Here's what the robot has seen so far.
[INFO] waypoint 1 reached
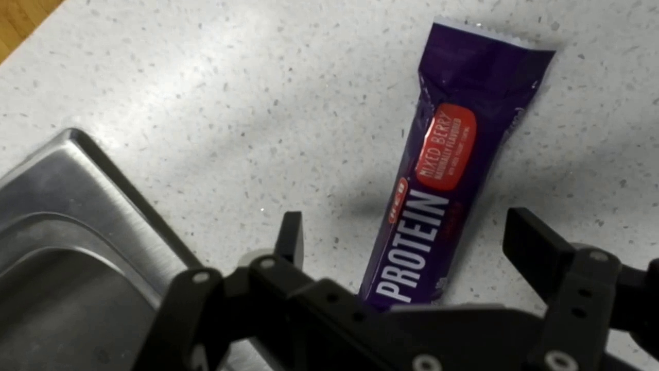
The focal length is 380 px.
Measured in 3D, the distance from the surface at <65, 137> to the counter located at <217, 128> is eighty-one millimetres.
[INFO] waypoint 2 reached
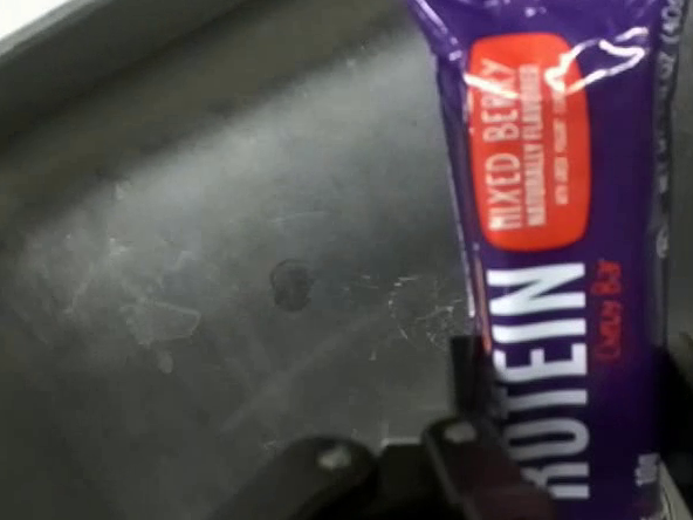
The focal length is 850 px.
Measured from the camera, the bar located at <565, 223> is one hundred thirty-seven millimetres away.
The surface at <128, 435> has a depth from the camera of four hundred twenty millimetres.
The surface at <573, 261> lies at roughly one hundred thirty-nine millimetres from the camera.
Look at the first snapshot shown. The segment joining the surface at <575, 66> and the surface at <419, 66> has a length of sixty-five millimetres.
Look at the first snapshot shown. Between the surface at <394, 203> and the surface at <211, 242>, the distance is one hundred three millimetres.
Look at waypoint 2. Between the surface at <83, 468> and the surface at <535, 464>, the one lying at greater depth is the surface at <83, 468>.
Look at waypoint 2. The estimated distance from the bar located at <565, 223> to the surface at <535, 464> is forty-six millimetres.
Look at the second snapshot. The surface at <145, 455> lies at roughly four hundred twenty-two millimetres from the camera.
